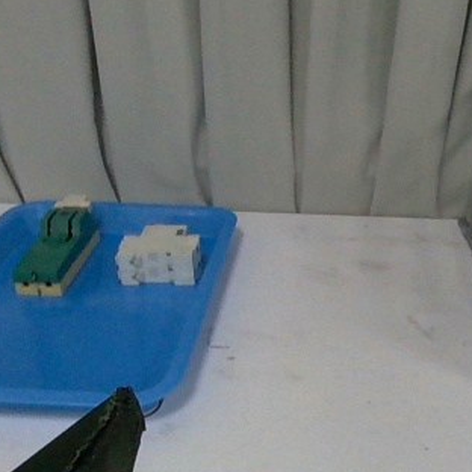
The white terminal block at x=162, y=253 is roughly 8.0 centimeters across.
